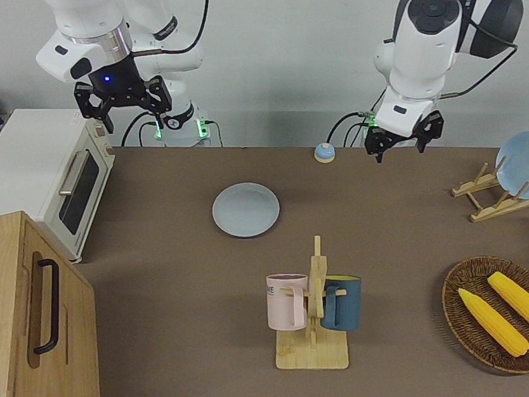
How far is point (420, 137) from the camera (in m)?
0.766
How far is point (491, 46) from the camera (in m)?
0.586
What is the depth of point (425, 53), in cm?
54.6
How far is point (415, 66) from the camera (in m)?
0.568
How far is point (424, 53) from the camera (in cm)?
54.7
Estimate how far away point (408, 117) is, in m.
0.632
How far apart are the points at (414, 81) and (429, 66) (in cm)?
3.6
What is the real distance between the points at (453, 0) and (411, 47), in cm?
7.5
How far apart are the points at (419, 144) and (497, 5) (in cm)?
30.3
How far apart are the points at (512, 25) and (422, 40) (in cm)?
15.2
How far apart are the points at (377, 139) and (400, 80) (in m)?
0.149
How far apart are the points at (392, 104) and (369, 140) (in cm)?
12.6
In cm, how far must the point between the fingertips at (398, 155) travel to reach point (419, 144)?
4.8
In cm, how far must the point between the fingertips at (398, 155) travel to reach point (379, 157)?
5.6
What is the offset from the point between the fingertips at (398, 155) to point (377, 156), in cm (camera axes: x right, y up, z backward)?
-5.2, -0.7, 2.6
